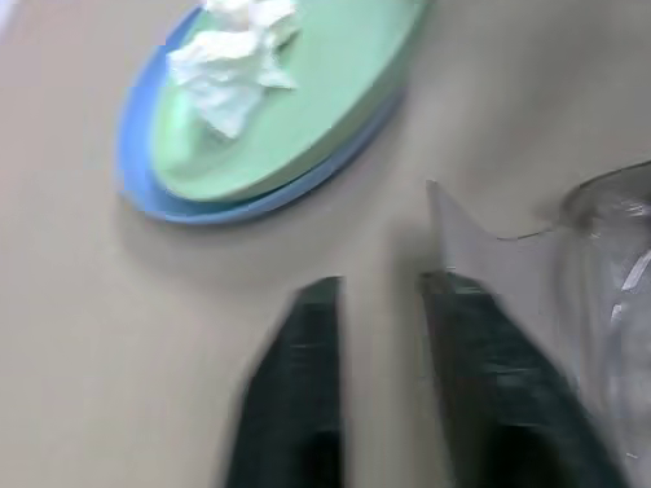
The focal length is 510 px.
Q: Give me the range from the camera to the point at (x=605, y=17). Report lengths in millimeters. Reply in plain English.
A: 204 mm, roughly.
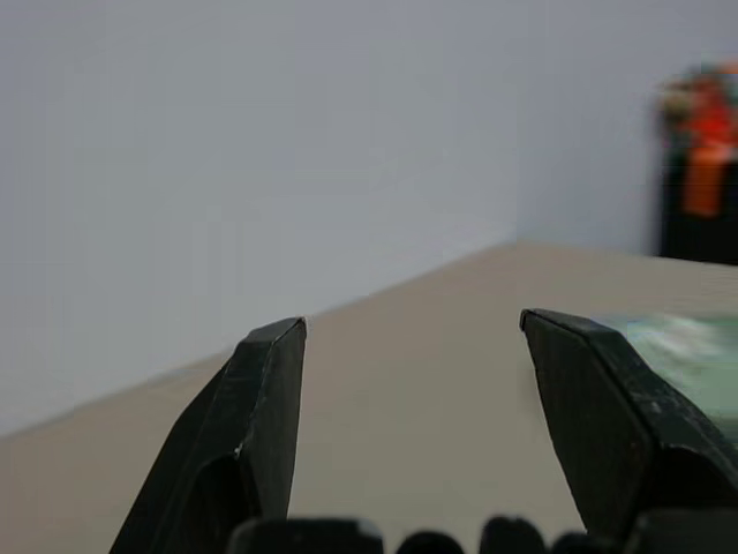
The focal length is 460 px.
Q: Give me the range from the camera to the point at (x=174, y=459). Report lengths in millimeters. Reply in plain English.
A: 60 mm, roughly.
